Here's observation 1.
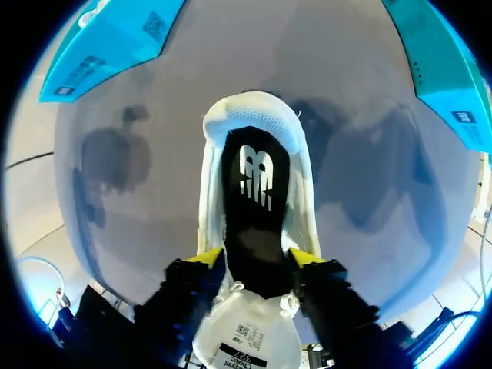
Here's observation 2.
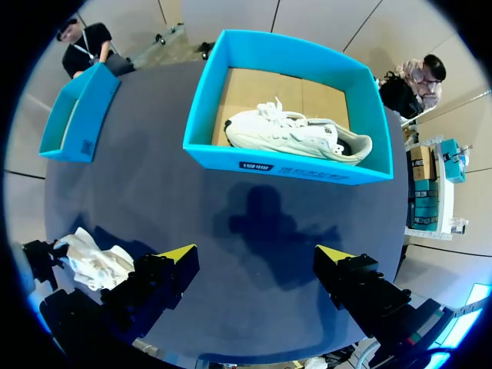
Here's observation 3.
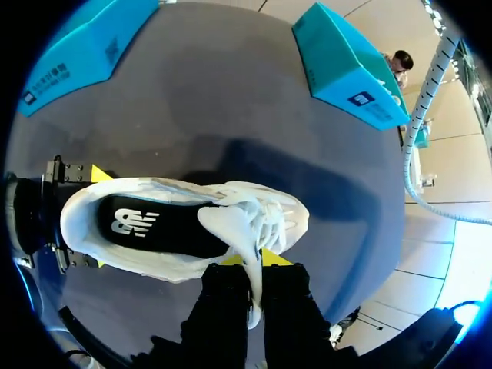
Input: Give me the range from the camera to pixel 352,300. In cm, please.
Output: 35.9 cm
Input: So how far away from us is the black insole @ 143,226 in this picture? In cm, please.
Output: 14.2 cm
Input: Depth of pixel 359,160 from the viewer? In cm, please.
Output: 35.9 cm
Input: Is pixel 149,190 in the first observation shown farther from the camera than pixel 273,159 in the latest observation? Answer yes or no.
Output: no
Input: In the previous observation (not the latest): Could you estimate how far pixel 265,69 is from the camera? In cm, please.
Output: 35.2 cm
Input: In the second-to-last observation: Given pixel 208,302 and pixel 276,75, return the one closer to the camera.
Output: pixel 208,302
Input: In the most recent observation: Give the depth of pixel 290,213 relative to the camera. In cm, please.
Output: 19.3 cm
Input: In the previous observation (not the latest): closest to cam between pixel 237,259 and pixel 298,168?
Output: pixel 298,168
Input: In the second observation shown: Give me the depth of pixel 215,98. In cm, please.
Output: 29.5 cm
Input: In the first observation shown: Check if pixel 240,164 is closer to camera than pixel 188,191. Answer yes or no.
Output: yes
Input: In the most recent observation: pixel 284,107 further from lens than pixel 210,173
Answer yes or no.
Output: yes
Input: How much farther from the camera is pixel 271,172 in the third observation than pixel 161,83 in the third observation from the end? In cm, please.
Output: 9.7 cm
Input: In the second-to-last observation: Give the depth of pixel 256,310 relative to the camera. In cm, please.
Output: 32.5 cm
